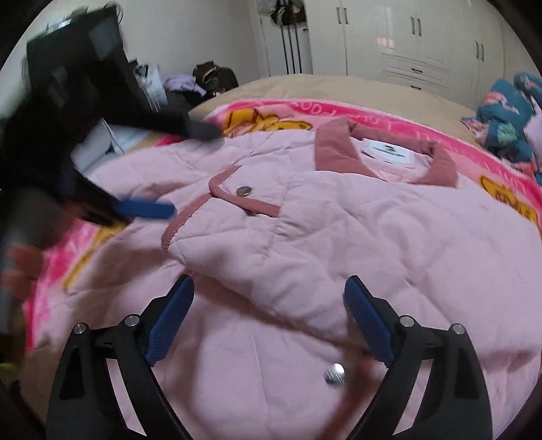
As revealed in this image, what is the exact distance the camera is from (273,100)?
0.574 m

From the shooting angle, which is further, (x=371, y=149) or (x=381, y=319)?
(x=371, y=149)

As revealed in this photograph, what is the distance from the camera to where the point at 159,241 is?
7.62 inches

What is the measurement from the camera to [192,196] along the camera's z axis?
0.780 ft

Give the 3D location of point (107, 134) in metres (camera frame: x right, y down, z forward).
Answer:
(-0.965, -0.523, 0.874)

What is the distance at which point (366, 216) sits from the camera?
0.148 metres

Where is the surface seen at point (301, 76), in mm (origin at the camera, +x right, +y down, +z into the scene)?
(208, -962, 1114)

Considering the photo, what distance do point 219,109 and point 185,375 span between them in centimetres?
66.6

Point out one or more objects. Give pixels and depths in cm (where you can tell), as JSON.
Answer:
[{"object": "darker pink ribbed collar", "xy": [339, 149], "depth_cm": 25.8}, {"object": "pale pink quilted jacket", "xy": [339, 237], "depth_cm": 14.2}, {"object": "crumpled teal patterned quilt", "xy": [508, 112]}, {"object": "bright pink cartoon blanket", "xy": [501, 176]}, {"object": "dark pink cuff", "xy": [236, 199], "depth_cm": 17.4}]

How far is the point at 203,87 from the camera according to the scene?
1593mm

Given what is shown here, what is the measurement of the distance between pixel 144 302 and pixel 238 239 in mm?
105

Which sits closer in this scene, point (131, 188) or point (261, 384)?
point (261, 384)

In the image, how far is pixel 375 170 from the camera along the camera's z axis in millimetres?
240

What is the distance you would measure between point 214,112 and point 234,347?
0.628m

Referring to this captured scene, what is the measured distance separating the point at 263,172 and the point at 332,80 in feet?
3.752

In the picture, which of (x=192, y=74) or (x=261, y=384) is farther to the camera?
(x=192, y=74)

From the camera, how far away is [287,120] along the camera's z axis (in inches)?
17.31

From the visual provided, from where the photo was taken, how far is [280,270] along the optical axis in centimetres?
12.6
